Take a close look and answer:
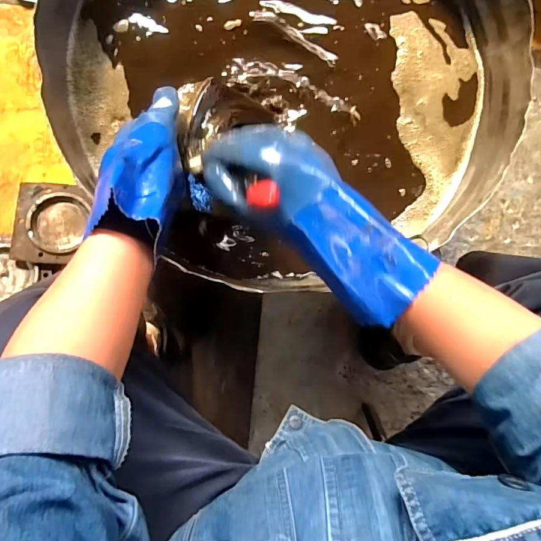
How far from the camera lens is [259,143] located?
355 mm

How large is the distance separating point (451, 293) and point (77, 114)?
490 millimetres

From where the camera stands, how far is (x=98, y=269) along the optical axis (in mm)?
343

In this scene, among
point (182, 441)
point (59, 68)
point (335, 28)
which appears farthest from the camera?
point (335, 28)

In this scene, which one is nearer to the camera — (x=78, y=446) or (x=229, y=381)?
(x=78, y=446)

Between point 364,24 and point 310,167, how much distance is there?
1.145ft

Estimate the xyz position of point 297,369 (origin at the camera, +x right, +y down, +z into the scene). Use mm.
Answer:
(56, 195, 878)

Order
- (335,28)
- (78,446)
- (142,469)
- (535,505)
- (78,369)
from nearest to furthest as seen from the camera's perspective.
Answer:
(535,505), (78,446), (78,369), (142,469), (335,28)

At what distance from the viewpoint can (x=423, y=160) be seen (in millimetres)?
569

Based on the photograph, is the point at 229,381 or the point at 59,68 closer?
the point at 59,68

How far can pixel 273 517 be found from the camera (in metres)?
0.298

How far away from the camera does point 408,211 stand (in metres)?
0.573

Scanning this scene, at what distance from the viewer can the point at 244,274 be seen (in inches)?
21.57

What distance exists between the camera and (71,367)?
0.975 ft

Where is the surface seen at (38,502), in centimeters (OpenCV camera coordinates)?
(-12.3, 12.0, 23.5)

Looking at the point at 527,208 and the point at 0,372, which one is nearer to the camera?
the point at 0,372

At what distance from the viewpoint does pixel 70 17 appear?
0.484m

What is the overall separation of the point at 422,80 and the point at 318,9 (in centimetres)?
18.1

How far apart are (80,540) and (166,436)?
16.2 cm

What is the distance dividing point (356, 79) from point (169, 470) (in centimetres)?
51.8

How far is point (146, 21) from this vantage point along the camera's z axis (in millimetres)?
503

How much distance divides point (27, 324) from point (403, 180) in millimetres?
481

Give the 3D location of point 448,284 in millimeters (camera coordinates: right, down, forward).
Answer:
(139, 9, 325)
